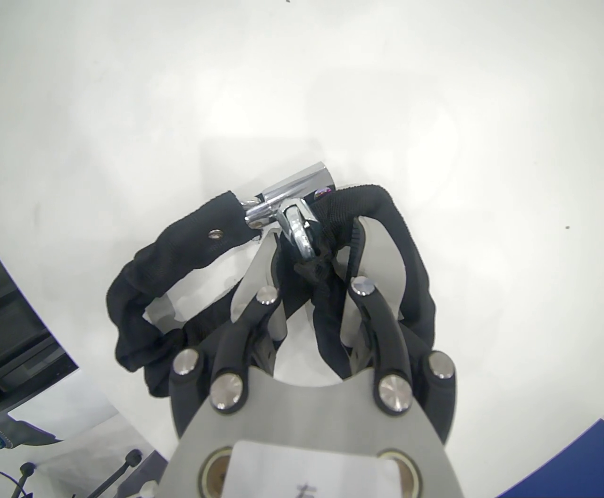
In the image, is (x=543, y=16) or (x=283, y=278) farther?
(x=543, y=16)

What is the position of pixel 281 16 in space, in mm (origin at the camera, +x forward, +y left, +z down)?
(115, 18, -115)

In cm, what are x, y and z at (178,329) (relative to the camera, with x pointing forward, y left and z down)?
(12.3, 7.8, 5.5)

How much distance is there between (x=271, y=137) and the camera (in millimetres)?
123

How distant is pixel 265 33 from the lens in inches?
4.53

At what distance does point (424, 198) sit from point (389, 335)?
0.319 feet

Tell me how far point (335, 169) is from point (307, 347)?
4.36 inches

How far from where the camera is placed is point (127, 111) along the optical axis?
0.112m

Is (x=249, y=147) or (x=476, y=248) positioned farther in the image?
(x=476, y=248)

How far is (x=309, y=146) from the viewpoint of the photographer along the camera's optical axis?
12.6 cm

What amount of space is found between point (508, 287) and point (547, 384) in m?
0.102

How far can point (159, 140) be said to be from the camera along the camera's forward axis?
116 millimetres

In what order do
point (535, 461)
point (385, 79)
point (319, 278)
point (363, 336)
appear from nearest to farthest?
1. point (363, 336)
2. point (319, 278)
3. point (385, 79)
4. point (535, 461)

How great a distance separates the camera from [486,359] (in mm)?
158

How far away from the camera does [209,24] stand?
0.111m

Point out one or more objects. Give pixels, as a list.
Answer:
- black sleeved chain (156,263)

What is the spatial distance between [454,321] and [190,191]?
0.184 metres

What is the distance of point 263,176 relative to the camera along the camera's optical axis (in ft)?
0.411
